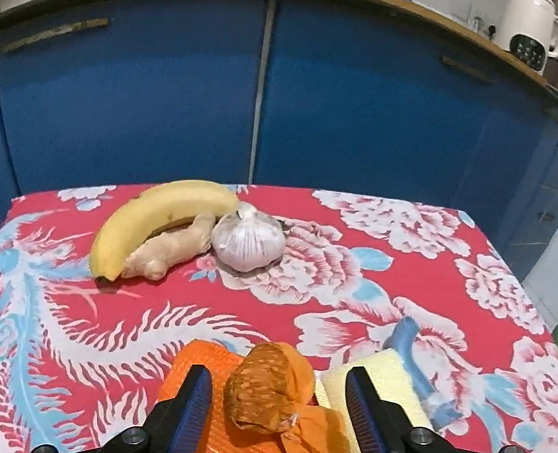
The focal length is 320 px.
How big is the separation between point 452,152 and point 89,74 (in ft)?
2.124

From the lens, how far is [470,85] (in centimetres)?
50.5

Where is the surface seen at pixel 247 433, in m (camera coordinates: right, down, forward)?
(-0.013, 0.083, 0.112)

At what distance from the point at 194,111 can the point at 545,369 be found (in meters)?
0.503

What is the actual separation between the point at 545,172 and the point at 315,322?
37.51 inches

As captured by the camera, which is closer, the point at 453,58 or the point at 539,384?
the point at 539,384

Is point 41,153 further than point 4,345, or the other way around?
point 41,153

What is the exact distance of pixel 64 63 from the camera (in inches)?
12.59

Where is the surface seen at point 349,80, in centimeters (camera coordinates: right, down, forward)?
(10.5, -23.0, 45.9)

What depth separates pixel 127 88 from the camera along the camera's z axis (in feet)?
1.232

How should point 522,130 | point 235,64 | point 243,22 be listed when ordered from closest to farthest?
point 243,22 < point 235,64 < point 522,130

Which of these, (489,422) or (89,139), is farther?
(89,139)

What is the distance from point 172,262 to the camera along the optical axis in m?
0.228

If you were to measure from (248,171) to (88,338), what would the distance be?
0.379 metres

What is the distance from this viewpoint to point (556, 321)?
95.6cm

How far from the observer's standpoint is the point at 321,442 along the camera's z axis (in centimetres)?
10.7

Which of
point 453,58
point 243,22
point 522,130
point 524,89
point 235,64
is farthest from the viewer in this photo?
point 522,130

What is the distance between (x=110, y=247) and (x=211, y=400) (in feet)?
0.478

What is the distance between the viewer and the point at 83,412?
0.134m

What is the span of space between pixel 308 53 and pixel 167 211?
0.316 m

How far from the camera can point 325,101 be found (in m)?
0.473

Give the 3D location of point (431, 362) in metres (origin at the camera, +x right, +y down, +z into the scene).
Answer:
(0.106, 0.089, 0.191)

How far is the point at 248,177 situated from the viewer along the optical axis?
0.519m
